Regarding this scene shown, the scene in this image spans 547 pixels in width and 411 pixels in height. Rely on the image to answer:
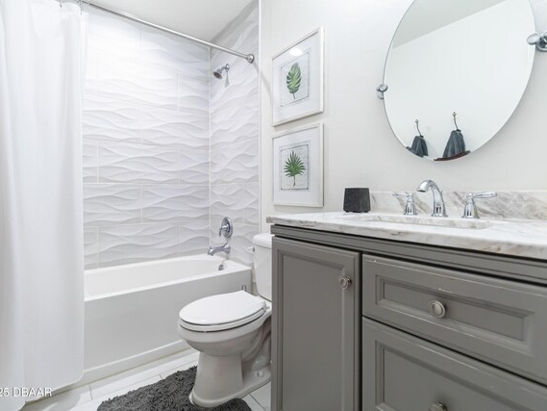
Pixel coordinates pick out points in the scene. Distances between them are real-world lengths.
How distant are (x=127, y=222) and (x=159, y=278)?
1.72ft

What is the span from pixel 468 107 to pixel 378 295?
80 centimetres

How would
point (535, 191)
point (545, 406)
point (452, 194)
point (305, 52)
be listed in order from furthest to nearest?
point (305, 52) → point (452, 194) → point (535, 191) → point (545, 406)

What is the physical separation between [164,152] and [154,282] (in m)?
1.10

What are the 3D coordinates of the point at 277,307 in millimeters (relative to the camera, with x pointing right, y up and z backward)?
(16, -380, -1069)

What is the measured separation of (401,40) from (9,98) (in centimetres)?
171

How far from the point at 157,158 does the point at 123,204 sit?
466mm

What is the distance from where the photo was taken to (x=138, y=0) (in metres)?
2.10

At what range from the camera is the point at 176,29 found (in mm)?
2513

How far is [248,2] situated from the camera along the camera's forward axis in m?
2.14

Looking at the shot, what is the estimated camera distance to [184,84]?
102 inches

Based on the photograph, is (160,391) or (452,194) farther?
(160,391)

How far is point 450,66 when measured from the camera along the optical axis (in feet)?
3.55

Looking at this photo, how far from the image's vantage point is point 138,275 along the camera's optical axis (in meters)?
2.33

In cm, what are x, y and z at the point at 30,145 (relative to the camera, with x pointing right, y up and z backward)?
(-111, 27, -134)

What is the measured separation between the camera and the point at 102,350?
1.62 meters

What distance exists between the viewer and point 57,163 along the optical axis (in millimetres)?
1445

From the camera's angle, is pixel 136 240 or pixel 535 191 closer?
pixel 535 191

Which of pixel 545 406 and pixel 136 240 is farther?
pixel 136 240

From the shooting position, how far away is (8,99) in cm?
127

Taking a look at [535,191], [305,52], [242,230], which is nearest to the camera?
[535,191]

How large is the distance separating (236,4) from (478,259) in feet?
7.80

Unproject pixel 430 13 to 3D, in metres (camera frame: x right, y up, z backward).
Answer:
(0.63, 0.76, -1.13)
